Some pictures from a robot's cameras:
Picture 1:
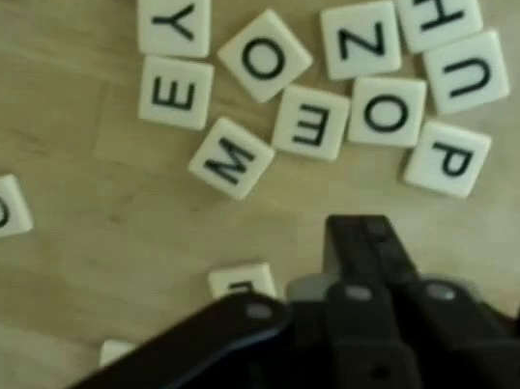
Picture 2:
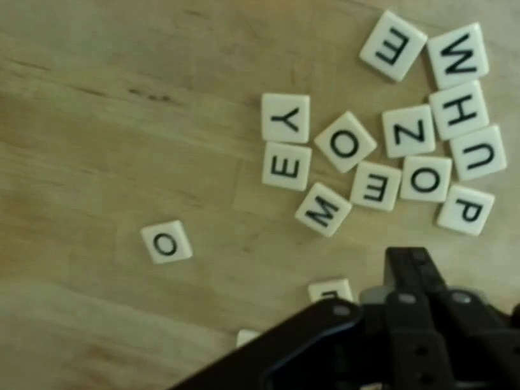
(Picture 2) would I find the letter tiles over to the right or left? Right
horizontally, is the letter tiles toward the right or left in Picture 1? Right
